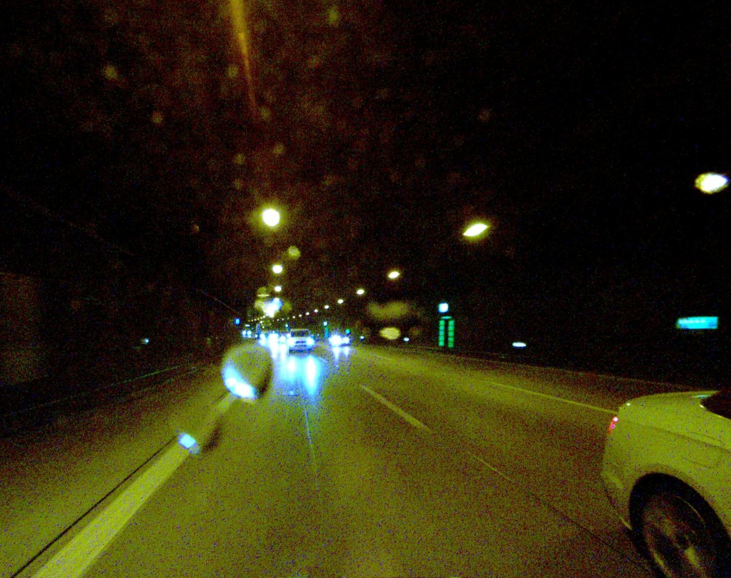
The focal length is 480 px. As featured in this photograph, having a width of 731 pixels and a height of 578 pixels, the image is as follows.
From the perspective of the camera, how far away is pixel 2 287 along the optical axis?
308 inches

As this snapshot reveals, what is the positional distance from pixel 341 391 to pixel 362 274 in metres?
15.9

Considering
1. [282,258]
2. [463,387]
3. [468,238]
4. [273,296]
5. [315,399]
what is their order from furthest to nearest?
[273,296], [282,258], [468,238], [463,387], [315,399]

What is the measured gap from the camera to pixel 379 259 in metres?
22.8

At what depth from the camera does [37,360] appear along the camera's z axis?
8.93m

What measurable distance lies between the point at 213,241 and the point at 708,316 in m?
15.1

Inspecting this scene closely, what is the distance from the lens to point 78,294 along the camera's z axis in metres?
10.9

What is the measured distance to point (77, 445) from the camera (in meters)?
6.83

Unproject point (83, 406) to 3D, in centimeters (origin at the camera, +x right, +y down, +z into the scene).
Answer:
(-645, 265, 991)

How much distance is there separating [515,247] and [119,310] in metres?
15.0

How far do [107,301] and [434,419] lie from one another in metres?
9.60

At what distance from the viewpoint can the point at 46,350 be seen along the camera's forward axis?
9232mm

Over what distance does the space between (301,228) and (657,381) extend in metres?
13.6

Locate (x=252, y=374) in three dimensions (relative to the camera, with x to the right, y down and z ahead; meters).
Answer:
(-4.75, 3.52, 19.31)

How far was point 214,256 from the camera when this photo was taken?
2093 centimetres

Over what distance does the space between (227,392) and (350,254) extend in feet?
31.7

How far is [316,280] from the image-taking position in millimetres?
31856

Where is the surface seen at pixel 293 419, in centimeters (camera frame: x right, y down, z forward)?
(-139, 251, 890)

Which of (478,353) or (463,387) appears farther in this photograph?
(478,353)

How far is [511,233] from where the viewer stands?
17.5 metres

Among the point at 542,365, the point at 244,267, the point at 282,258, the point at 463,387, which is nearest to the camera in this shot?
the point at 463,387

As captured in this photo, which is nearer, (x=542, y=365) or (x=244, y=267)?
(x=542, y=365)

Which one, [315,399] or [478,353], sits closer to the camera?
[315,399]
